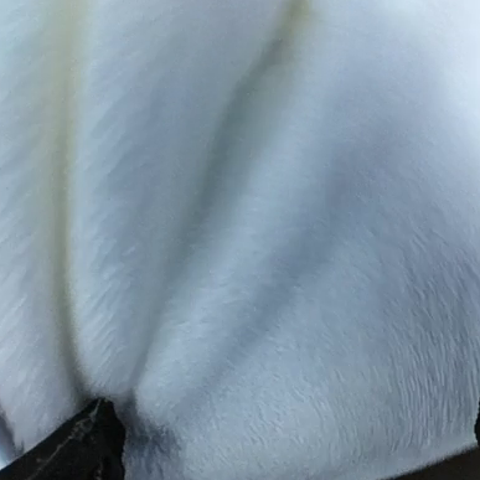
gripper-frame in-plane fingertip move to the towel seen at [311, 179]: 0.3 cm right, 5.0 cm up
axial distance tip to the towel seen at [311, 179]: 3.9 cm
